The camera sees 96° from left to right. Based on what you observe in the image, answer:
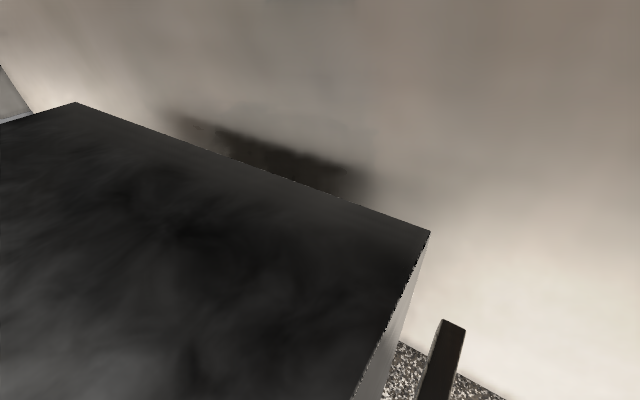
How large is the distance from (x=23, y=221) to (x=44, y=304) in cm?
12.0

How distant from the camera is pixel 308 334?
0.579 ft

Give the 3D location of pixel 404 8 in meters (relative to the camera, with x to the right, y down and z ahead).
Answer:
(0.092, -0.207, 0.312)

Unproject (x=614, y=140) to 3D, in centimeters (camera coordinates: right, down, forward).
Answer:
(28.4, -5.7, 27.8)

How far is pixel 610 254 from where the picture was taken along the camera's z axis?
33.5 centimetres

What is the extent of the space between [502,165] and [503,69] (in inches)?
4.32

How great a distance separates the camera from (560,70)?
0.891ft

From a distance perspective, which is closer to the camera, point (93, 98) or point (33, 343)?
point (33, 343)

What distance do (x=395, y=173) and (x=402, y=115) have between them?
0.090 m

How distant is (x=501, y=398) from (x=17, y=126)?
0.986 m

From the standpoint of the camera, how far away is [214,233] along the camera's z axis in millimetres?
246

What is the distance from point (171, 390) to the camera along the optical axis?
0.508 feet

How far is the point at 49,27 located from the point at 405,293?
1114 mm

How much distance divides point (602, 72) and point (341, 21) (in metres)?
0.268

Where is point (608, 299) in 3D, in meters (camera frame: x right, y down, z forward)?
(0.365, 0.126, 0.364)

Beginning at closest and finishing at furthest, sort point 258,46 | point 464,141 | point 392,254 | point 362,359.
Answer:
point 362,359
point 392,254
point 464,141
point 258,46

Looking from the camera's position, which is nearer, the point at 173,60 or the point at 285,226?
the point at 285,226

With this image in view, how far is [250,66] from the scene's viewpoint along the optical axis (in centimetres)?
47.4

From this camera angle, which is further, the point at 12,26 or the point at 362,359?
the point at 12,26

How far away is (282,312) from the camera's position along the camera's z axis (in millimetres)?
188

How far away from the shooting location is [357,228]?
0.246m

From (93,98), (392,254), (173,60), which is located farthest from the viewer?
(93,98)

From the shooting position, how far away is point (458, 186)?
391 mm
